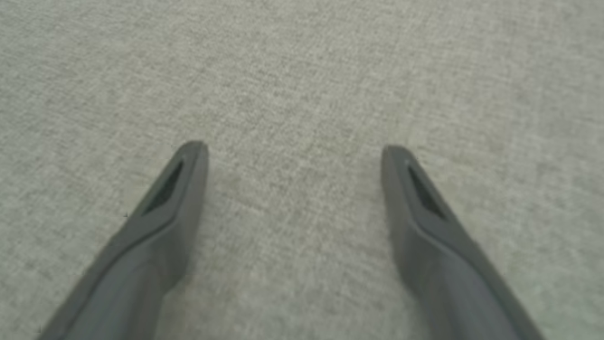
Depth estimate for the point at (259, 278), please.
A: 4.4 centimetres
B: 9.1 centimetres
B
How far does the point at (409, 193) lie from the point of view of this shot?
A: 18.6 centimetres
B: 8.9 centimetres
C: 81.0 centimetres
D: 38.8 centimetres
B
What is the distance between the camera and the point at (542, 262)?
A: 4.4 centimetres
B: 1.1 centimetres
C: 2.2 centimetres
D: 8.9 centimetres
D
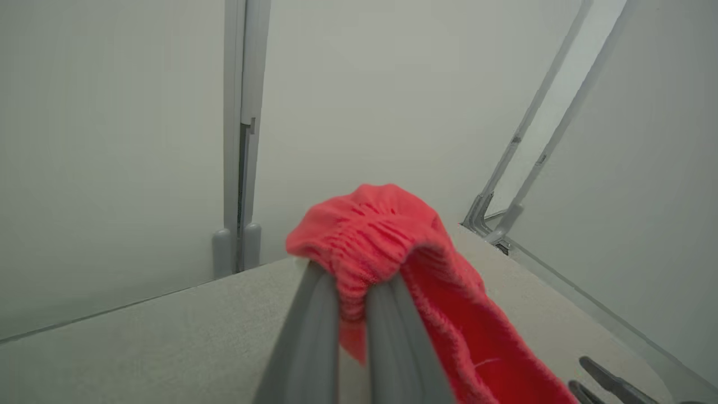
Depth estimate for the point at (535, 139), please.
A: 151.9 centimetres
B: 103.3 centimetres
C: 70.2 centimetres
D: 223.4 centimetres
B
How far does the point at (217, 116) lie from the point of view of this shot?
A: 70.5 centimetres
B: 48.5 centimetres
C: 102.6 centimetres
B
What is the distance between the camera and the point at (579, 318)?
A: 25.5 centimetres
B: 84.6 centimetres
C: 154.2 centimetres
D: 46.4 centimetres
D
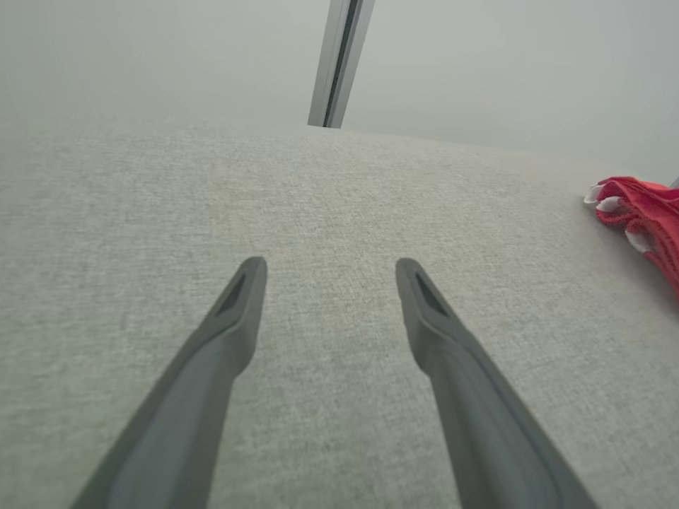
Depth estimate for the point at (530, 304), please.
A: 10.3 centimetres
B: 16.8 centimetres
B
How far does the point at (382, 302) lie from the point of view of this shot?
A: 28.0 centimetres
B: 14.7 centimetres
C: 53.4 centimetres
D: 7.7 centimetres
B
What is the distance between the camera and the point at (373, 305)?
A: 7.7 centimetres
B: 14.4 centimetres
B
